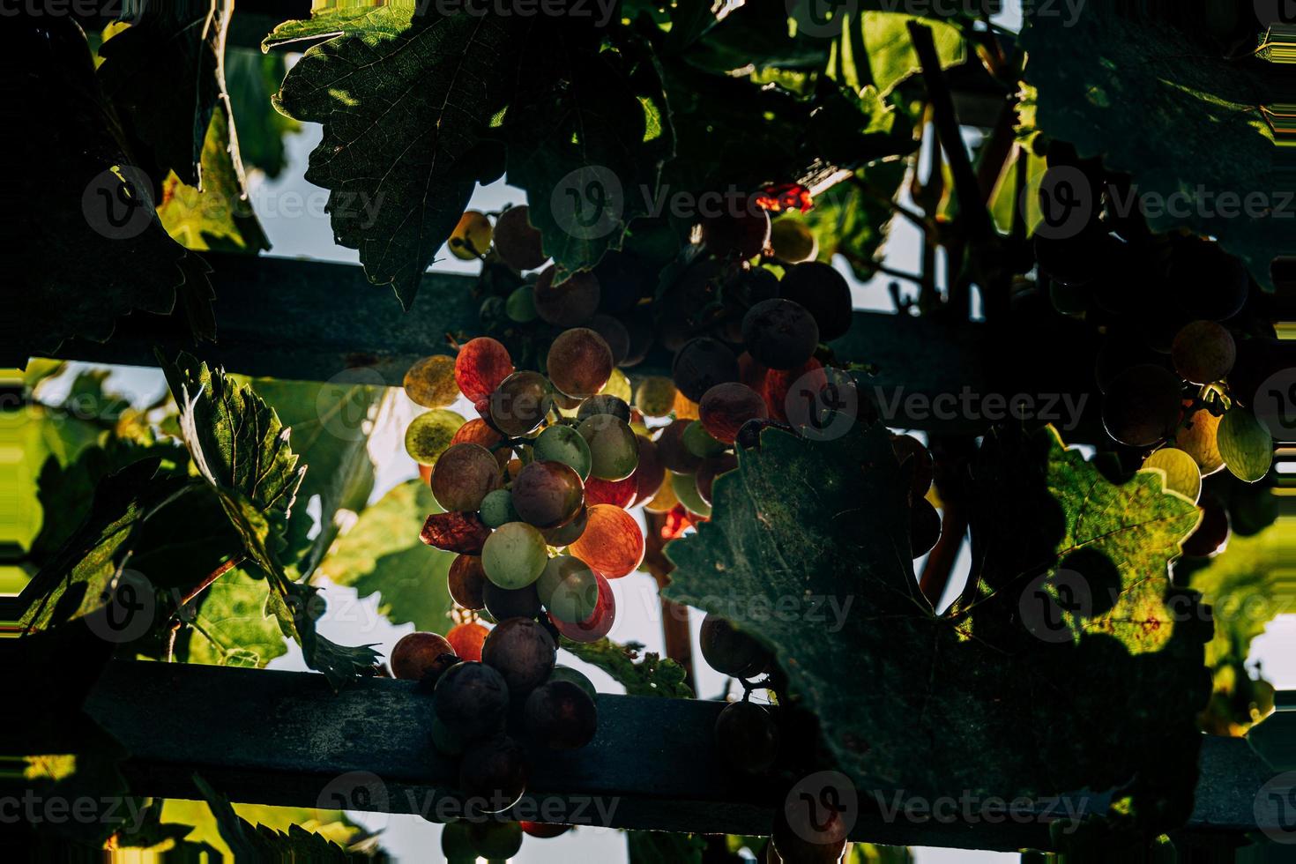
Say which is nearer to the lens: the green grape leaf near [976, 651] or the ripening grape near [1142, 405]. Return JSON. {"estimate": "green grape leaf"}
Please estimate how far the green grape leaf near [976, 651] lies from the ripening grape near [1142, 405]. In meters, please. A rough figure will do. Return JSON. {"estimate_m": 0.09}
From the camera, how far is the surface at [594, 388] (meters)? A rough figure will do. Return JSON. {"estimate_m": 0.36}
